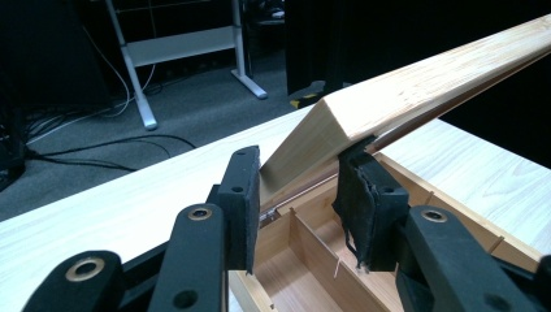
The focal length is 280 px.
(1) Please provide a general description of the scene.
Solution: Two black gripper fingers are positioned on either side of the raised lid of a light wooden box, whose interior is divided into compartments. The box rests on a pale surface with a wood-grain pattern. In the background there are dark cables, a grey floor, a light-coloured stand or table frame, and dark areas.
(2) 100 millimeters — is the lid at x=403, y=98 closer than that to the camera?
Solution: Yep
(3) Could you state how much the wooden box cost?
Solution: The price of the wooden box cannot be determined from this photo.
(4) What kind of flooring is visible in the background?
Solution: The floor in the background is grey and resembles carpet.
